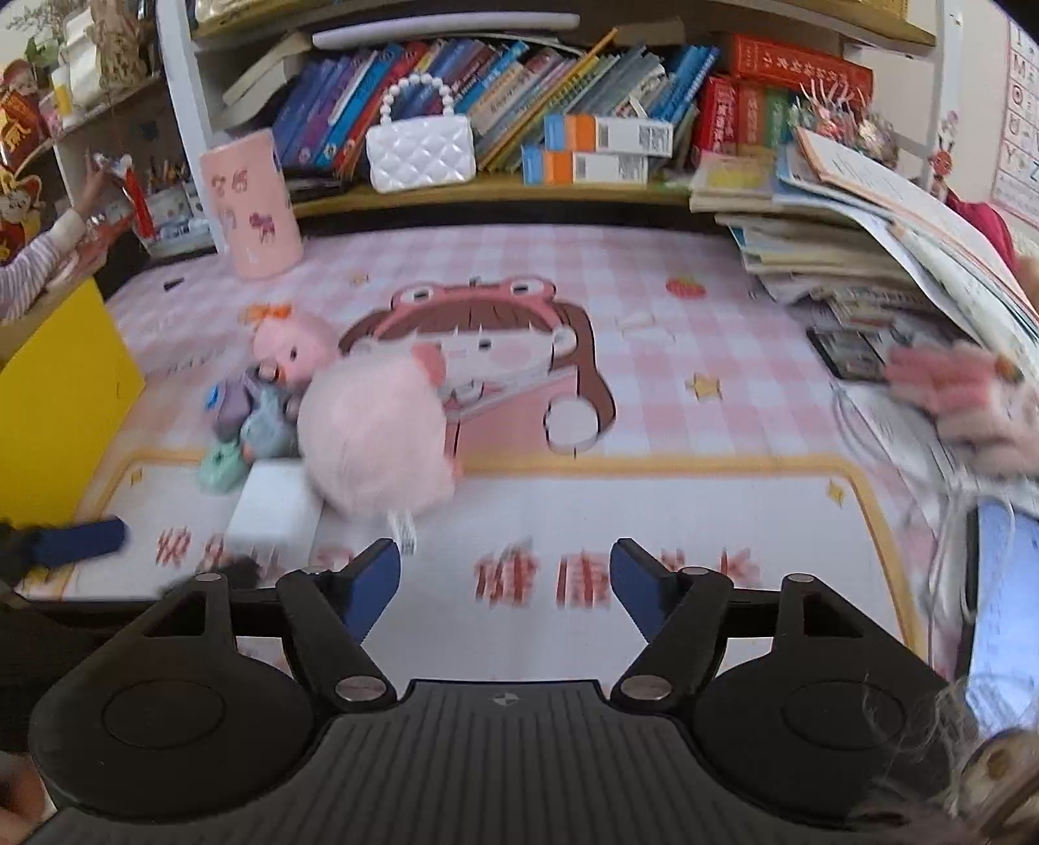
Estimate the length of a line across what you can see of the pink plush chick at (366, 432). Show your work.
True size ≈ 6.6 cm
Opposite edges: (298, 439), (445, 426)
Apparent size = √((445 − 298)² + (439 − 426)²) = 148 px
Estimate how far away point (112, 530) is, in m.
0.229
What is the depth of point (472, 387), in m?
0.312
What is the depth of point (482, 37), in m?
0.427
